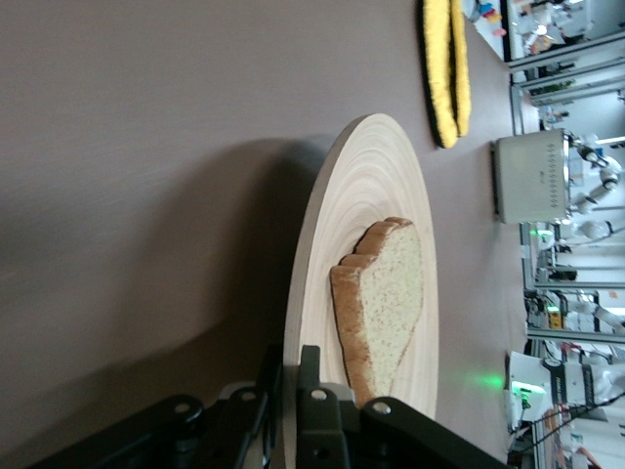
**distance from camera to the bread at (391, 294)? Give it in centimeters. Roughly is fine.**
roughly 27 cm

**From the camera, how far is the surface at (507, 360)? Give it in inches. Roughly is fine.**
roughly 45 in

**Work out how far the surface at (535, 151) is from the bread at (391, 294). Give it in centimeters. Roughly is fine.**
roughly 95 cm

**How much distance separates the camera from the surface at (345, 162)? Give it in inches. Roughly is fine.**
roughly 8 in

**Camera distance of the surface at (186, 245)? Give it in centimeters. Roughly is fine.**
roughly 19 cm

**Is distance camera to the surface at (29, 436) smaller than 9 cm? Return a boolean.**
false

